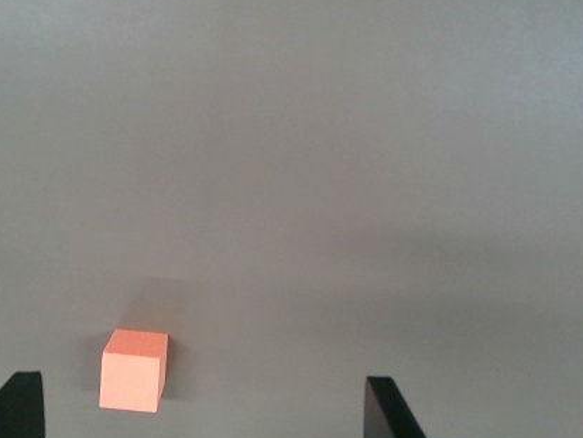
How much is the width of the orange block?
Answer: 6.4 cm.
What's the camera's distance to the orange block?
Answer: 56.8 cm.
